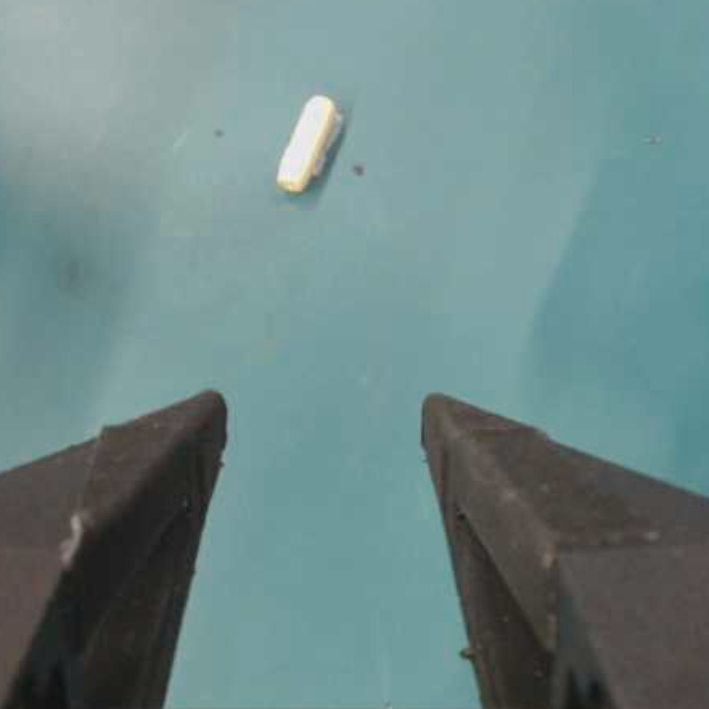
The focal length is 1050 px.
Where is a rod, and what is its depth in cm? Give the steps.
Pixel: (307, 143)
Opposite edges: (290, 191), (330, 98)
Size in pixels = sqrt((330 - 290)^2 + (191 - 98)^2) = 101 px
Physical size: about 2.5 cm
Distance from the camera = focal length * physical size / size in pixels = 1050 * 2.5 / 101 = 26.0 cm
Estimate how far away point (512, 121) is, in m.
0.263
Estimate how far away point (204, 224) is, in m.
0.259
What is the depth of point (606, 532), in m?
0.090
